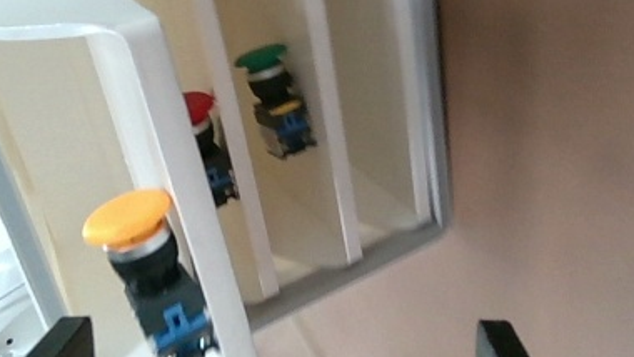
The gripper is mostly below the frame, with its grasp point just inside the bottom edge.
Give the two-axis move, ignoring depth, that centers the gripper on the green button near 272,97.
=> 2.8 cm to the left, 4.5 cm up
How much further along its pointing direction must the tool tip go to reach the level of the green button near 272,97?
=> About 30.0 cm
